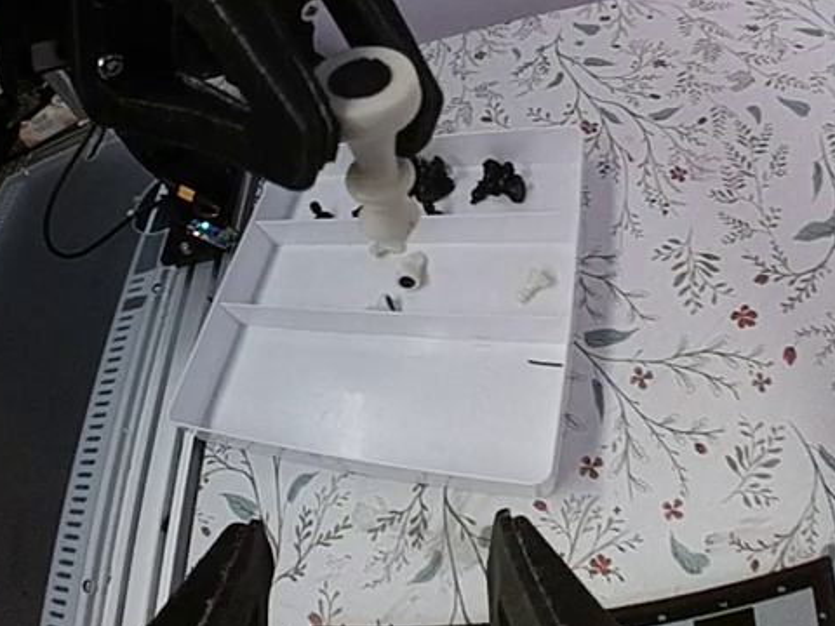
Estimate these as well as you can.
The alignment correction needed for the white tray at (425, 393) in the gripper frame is 1 in to the right and 6 in down.
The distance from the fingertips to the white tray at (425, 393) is 11 in.
